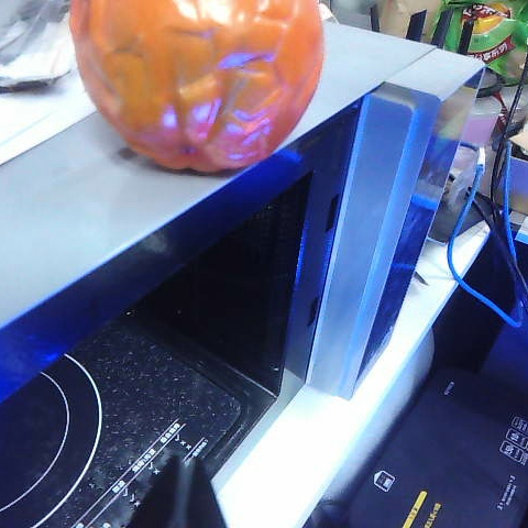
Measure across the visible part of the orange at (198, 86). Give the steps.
True span ≈ 6.9 cm
Edges: (85, 86), (317, 86)
Span in the image = 317 − 85 = 232 px
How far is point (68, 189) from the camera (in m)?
0.16
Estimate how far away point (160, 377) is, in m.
0.37
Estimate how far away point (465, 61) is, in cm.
28.1
